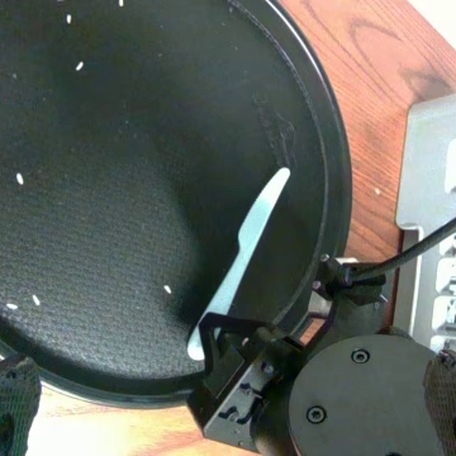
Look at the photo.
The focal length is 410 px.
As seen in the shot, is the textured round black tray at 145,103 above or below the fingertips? The textured round black tray at 145,103 appears above the fingertips in the shot.
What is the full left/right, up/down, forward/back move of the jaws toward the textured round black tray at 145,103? 6.8 cm left, 2.0 cm up and 25.4 cm forward in the hand's frame.
